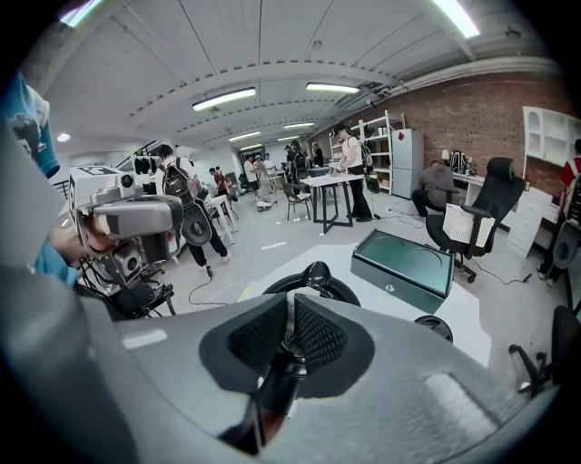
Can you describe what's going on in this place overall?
This is a wide fisheye view of a busy workshop or lab with a pale floor, a white ceiling and long strip lights. Several people are standing or working around tables, and there are shelves and office chairs about. In the foreground, gripper jaws hold a dark object over a white surface with a dark greenish box on it.
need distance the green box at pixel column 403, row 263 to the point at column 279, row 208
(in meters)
3.23
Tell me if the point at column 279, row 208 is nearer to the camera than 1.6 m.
No.
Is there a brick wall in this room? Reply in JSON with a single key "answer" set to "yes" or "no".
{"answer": "yes"}
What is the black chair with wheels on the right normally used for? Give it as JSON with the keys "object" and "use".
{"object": "office chair", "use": "sitting on while working at a desk"}
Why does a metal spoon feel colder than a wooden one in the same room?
Metal conducts heat away from your hand faster than wood does, so it feels colder even at the same temperature.
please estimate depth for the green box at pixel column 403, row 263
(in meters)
0.26
